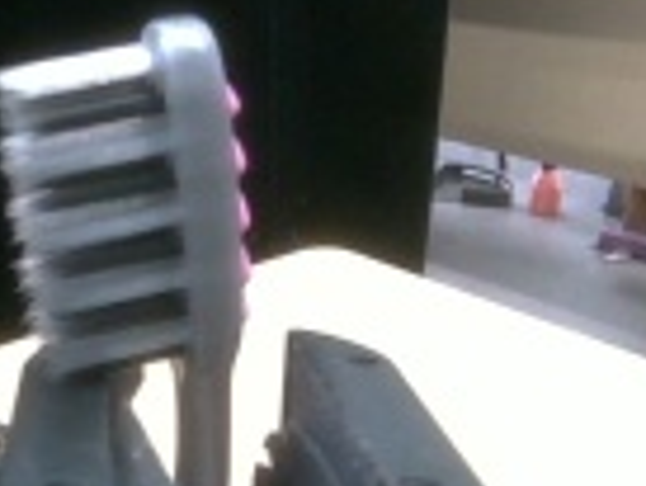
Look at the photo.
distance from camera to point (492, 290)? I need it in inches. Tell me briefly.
Point (492, 290) has a depth from the camera of 87.8 in.
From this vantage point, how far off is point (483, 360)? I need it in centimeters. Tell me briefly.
Point (483, 360) sits 54.9 cm from the camera.
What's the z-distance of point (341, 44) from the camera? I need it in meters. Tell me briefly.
The depth of point (341, 44) is 1.487 m.
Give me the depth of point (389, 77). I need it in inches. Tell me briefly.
The z-distance from the camera to point (389, 77) is 57.3 in.
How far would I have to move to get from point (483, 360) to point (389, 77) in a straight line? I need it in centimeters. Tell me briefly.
The estimated distance from point (389, 77) to point (483, 360) is 94.8 cm.
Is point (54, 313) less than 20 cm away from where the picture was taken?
Yes.
